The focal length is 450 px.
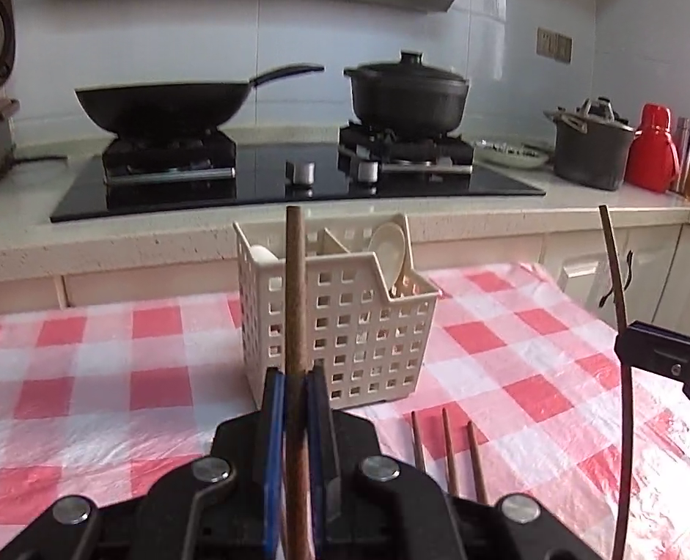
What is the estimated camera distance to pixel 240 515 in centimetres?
7.0

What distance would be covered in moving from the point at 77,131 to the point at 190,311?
2.244 feet

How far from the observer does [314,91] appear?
3.470 ft

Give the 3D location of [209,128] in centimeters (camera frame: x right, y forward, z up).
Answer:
(-21.7, 68.4, 24.7)

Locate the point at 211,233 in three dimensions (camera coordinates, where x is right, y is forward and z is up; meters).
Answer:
(-0.148, 0.488, 0.052)

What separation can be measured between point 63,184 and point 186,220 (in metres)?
0.321

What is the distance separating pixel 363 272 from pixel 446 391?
16.8 cm

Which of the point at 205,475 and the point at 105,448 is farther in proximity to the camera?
the point at 105,448

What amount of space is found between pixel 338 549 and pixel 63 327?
1.599 feet

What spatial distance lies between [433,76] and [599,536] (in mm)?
738

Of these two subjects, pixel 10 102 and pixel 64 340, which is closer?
pixel 64 340

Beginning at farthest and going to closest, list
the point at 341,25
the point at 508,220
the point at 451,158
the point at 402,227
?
the point at 341,25
the point at 451,158
the point at 508,220
the point at 402,227

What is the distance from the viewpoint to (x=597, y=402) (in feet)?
1.315

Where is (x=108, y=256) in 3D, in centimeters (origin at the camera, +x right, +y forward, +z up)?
(-25.9, 45.1, 2.6)

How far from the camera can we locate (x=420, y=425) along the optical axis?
36.8cm

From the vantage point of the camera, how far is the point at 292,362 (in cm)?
12.9

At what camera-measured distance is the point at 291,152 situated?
90.4 cm

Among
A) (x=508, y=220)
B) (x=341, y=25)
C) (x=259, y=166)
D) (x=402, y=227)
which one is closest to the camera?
(x=402, y=227)

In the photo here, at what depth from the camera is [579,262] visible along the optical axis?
2.695 ft

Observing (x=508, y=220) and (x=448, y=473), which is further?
(x=508, y=220)

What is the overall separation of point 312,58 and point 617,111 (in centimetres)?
110.5

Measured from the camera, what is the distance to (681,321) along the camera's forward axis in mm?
1004

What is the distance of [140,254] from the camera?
46.5 cm
